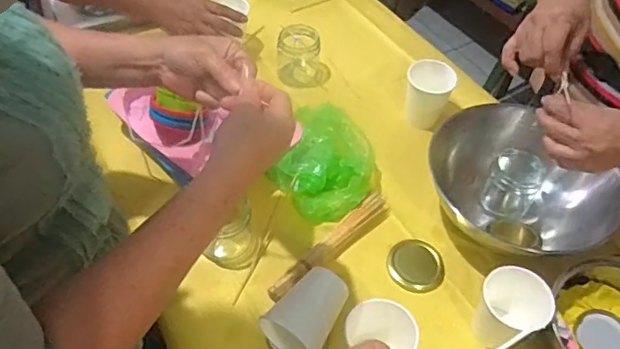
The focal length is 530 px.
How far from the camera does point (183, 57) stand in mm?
531

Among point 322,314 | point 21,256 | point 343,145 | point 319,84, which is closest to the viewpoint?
point 21,256

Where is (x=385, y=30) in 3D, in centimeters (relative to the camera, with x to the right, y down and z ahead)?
(13.1, -25.3, 93.7)

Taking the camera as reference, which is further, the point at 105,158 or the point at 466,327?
the point at 105,158

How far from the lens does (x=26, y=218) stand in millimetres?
370

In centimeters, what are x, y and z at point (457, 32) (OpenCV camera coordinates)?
(49.8, -47.9, 180.8)

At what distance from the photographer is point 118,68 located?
0.54m

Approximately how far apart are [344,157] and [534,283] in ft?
0.93

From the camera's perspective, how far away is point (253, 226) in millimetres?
693

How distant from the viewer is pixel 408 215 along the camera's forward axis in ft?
2.40

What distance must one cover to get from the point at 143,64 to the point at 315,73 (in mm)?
383

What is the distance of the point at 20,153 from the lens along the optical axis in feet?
1.11

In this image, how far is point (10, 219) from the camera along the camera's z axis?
1.172ft

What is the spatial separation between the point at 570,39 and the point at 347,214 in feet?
1.06

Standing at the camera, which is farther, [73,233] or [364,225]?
[364,225]

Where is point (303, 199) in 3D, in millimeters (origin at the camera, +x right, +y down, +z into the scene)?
(-9, 33, 708)

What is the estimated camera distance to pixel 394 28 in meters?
0.94

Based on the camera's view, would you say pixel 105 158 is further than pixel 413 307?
Yes

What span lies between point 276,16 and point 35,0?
1.369 feet

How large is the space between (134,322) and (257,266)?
1.003 feet

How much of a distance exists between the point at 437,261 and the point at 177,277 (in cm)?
38.3

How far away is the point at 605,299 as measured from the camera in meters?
0.63

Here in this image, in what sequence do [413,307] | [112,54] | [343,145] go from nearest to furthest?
[112,54], [413,307], [343,145]
